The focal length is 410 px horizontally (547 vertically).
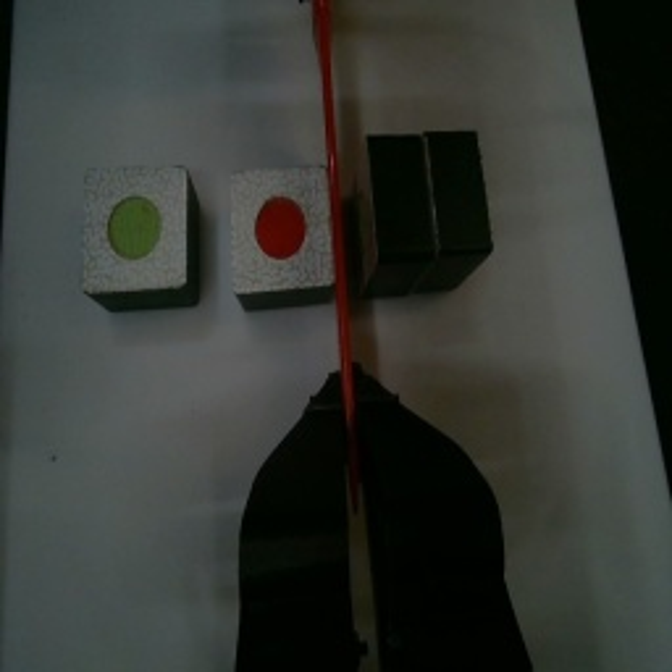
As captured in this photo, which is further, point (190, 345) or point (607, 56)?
point (607, 56)

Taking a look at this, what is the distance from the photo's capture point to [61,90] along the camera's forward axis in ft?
0.54

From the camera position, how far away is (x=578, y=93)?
187mm

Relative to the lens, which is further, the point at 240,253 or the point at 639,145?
the point at 639,145

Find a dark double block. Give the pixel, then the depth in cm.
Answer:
(429, 208), 13.2 cm

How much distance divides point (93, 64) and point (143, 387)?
104mm

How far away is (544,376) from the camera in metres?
0.17

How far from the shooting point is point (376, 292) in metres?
0.16

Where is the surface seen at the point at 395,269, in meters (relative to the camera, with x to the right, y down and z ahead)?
(0.020, -0.019, 0.136)

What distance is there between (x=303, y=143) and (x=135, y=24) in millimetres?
81

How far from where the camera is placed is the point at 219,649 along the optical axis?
14.5 centimetres

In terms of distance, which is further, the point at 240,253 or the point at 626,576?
the point at 626,576

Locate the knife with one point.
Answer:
[332, 213]

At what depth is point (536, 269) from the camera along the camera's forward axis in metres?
0.17

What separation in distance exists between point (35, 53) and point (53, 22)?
0.01 meters

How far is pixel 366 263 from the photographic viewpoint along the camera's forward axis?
0.15 metres

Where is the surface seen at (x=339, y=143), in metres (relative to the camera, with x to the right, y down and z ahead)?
(0.001, -0.064, 0.173)

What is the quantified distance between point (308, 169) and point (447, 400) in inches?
3.41

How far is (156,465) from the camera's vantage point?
5.96 inches
